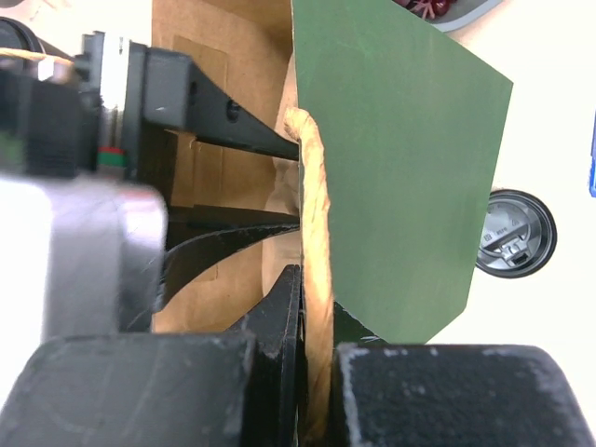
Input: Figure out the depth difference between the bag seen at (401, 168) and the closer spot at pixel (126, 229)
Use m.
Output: Looks like 0.128 metres.
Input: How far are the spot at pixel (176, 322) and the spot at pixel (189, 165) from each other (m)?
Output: That's roughly 0.093 metres.
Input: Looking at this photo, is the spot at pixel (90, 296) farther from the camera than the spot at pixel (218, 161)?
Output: No
